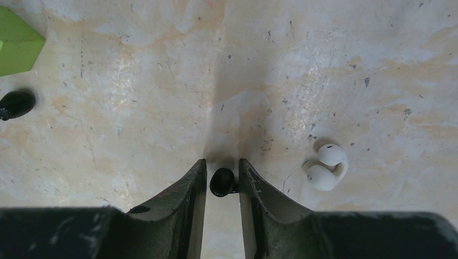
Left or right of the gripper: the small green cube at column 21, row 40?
Left

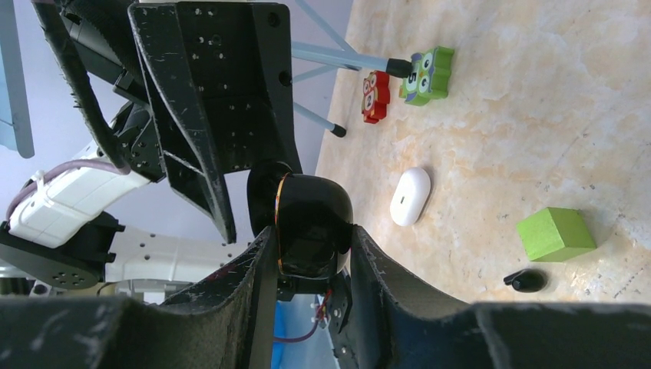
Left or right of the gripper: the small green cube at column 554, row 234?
Right

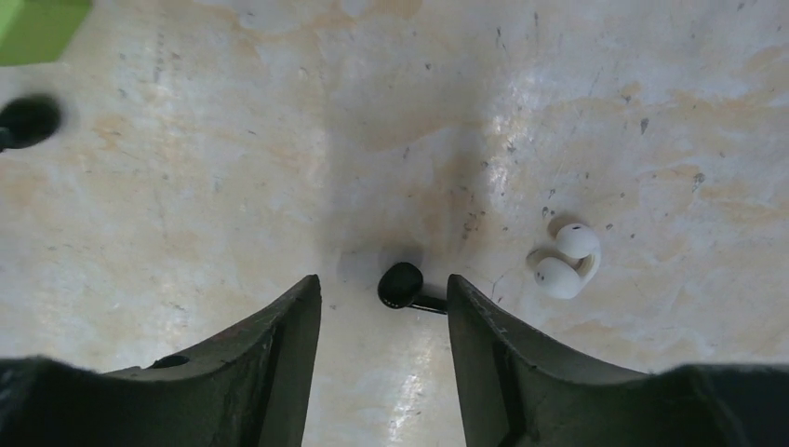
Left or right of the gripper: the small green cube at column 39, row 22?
Left

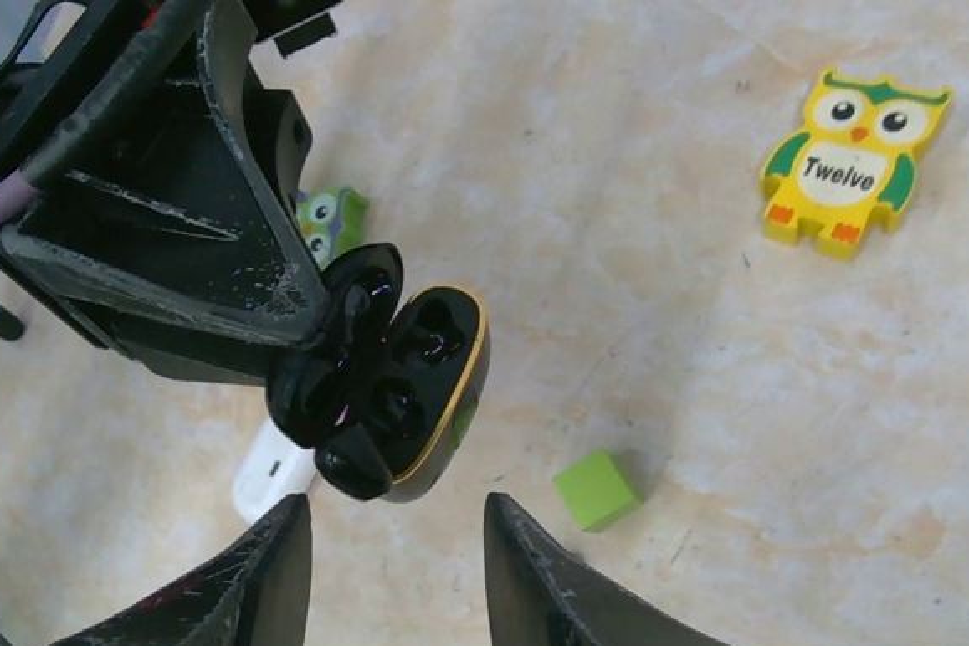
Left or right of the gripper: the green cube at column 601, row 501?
Right

